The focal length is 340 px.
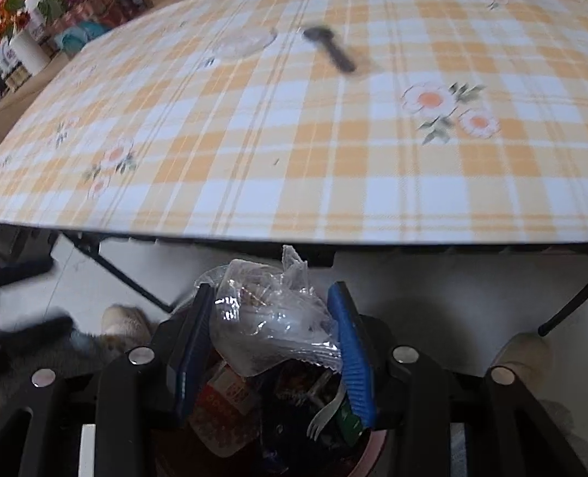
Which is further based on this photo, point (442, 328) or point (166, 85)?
point (442, 328)

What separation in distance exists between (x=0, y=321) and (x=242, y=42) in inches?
53.85

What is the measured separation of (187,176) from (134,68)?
28.7cm

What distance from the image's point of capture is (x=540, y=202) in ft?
0.471

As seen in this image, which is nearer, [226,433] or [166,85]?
[166,85]

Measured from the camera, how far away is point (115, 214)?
22.7 cm

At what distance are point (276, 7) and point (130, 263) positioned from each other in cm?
77.1

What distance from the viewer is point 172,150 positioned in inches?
9.69

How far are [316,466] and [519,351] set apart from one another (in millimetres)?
389

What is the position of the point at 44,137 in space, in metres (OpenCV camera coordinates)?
(-0.361, -0.139, 0.371)

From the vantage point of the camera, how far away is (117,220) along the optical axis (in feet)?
0.730

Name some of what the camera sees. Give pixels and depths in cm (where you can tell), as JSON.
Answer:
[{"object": "clear plastic lid", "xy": [245, 43]}, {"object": "crumpled clear plastic wrapper", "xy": [266, 329]}, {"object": "shelf", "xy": [25, 99], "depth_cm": 88.6}, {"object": "pale fork", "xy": [326, 412], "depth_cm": 37.1}, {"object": "checked table", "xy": [381, 161], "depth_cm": 18.6}]

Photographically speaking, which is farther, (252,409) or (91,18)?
(91,18)

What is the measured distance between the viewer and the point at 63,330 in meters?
0.140

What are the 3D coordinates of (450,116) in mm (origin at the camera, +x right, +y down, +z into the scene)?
(102, -76, 189)

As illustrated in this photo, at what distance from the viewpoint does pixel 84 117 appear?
1.146 feet

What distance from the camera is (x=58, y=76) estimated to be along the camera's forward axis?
0.555 metres

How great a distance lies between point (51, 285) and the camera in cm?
91.8
